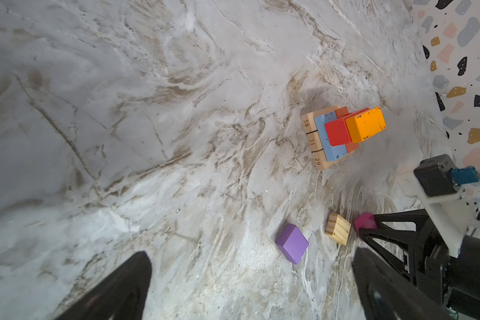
1. What's the depth of the light blue block in this frame? Measure in centimetres. Answer in a sentence.
The light blue block appears at a camera distance of 28.2 centimetres.
2. What's the depth of the tan cube at <337, 230> in this frame? Measure in centimetres. Answer in a sentence.
The tan cube at <337, 230> appears at a camera distance of 28.3 centimetres.
3. What's the depth of the purple cube at <292, 242> in this frame? Measure in centimetres. Answer in a sentence.
The purple cube at <292, 242> appears at a camera distance of 24.3 centimetres.
4. How wide should I open the fingers to get around the purple cube at <292, 242>? Measure in centimetres. Answer in a sentence.
The physical width of the purple cube at <292, 242> comes out to 3.5 centimetres.
5. Give the 3D distance separating the light blue block at <335, 152> and the purple cube at <292, 242>. Measure in centimetres. Answer in a sentence.
A straight line from the light blue block at <335, 152> to the purple cube at <292, 242> would be 12.3 centimetres long.
